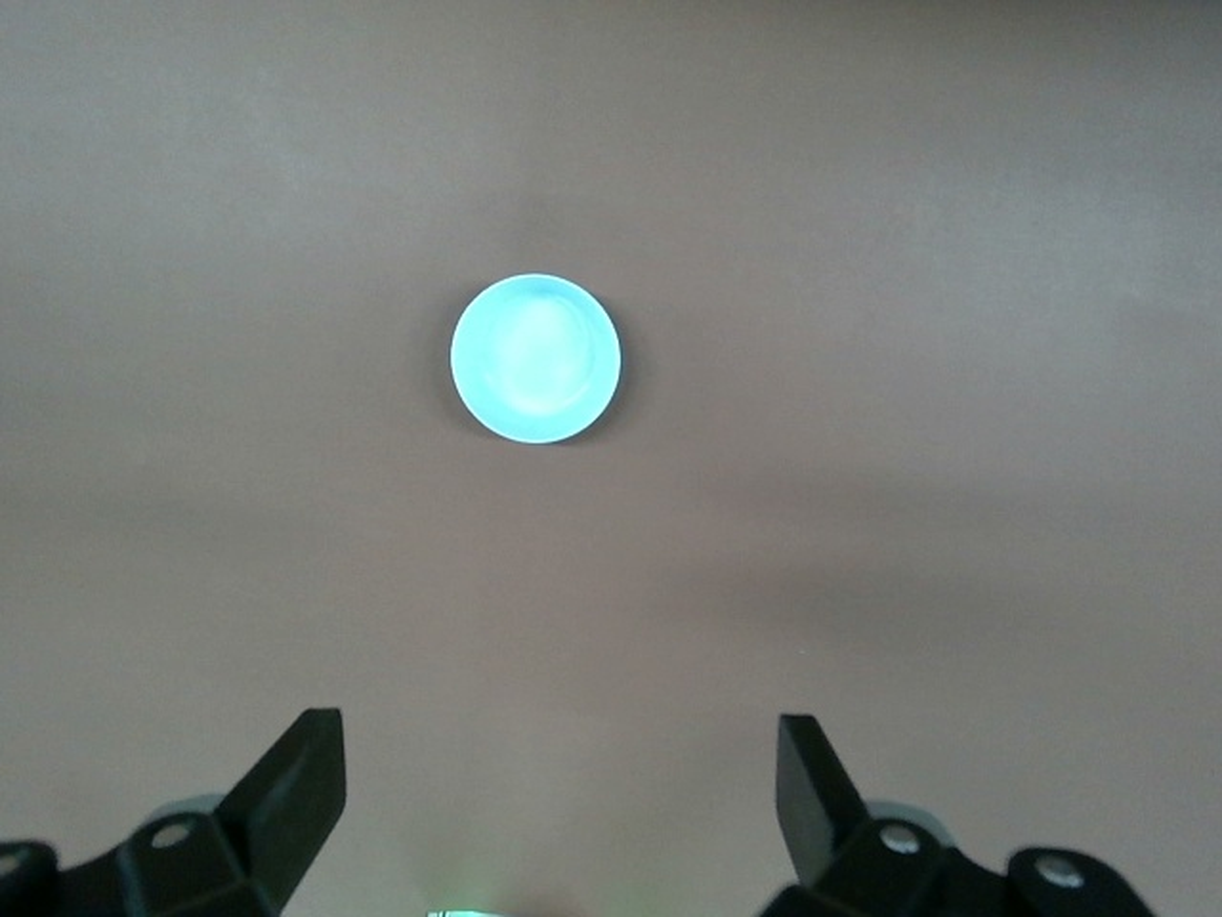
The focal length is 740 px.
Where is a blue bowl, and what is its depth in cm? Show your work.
Location: (537, 342)
Edge pixels: (451, 359), (619, 359)
Span in the image = 619 - 451 = 168 px
Physical span ~ 12.4 cm
Depth = focal length * physical span / span in the image = 740 * 12.4 / 168 = 54.6 cm
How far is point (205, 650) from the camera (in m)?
0.62
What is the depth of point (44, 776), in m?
0.64
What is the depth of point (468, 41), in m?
0.52
